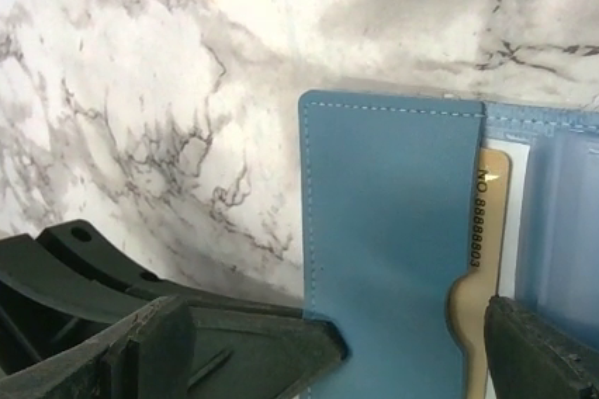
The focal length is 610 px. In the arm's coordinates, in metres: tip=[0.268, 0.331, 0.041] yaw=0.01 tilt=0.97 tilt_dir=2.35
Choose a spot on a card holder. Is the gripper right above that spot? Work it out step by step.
Card holder: at (385, 259)
Spot straight below the gripper: (406, 287)
Offset right in the picture ≈ -0.008 m
Offset up in the picture ≈ 0.006 m
Picture right, in the arm's axes = (cos(yaw), sin(yaw)) = (cos(0.01), sin(0.01)) = (1.000, 0.010)
Picture up, in the arm's axes = (-sin(yaw), cos(yaw)) = (-0.010, 1.000)
Move = offset right × picture right + offset up × picture up = -0.008 × (1.000, 0.010) + 0.006 × (-0.010, 1.000) = (-0.008, 0.006) m
New position = tip + move = (0.268, 0.331) + (-0.008, 0.006) = (0.260, 0.337) m
Length of the move = √((-0.008)² + 0.006²) = 0.010 m
Lined up (within 0.02 m)? 0.010 < 0.02, so yes
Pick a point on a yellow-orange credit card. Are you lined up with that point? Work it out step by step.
Yellow-orange credit card: at (485, 217)
Spot straight below the gripper: (406, 287)
Offset right in the picture ≈ 0.023 m
Offset up in the picture ≈ 0.023 m
Picture right, in the arm's axes = (cos(yaw), sin(yaw)) = (cos(0.01), sin(0.01)) = (1.000, 0.010)
Picture up, in the arm's axes = (-sin(yaw), cos(yaw)) = (-0.010, 1.000)
Move = offset right × picture right + offset up × picture up = 0.023 × (1.000, 0.010) + 0.023 × (-0.010, 1.000) = (0.023, 0.023) m
New position = tip + move = (0.268, 0.331) + (0.023, 0.023) = (0.291, 0.354) m
Length of the move = √(0.023² + 0.023²) = 0.033 m
Lined up (within 0.02 m)? 0.033 ≥ 0.02, so no
